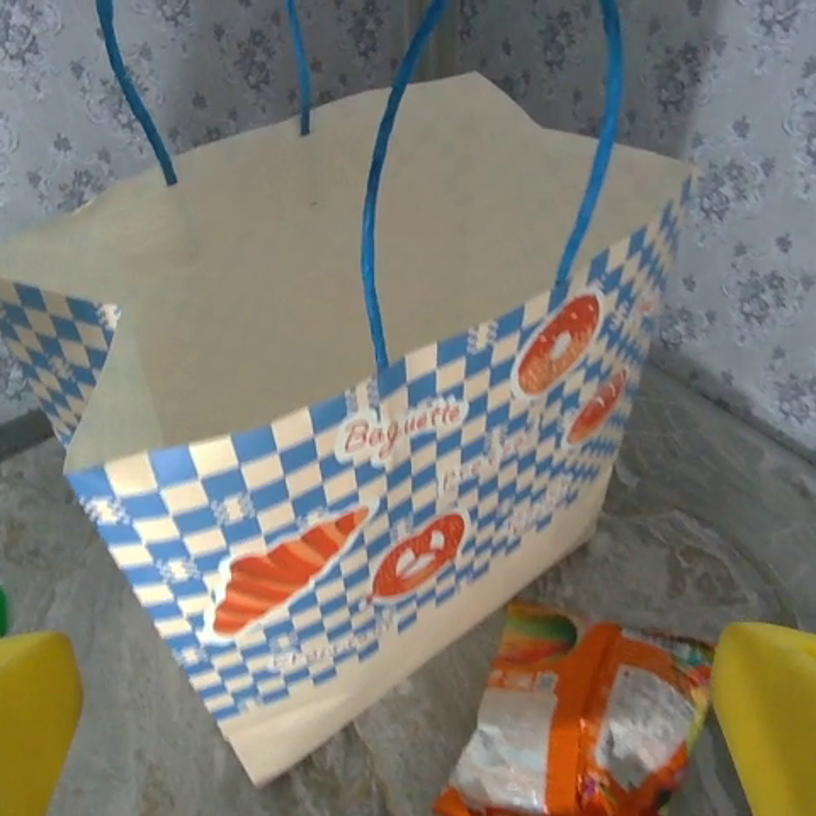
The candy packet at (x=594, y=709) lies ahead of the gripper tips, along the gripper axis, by 16.8 cm.
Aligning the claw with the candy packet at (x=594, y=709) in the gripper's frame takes 10.3 cm to the right and 20.9 cm down.
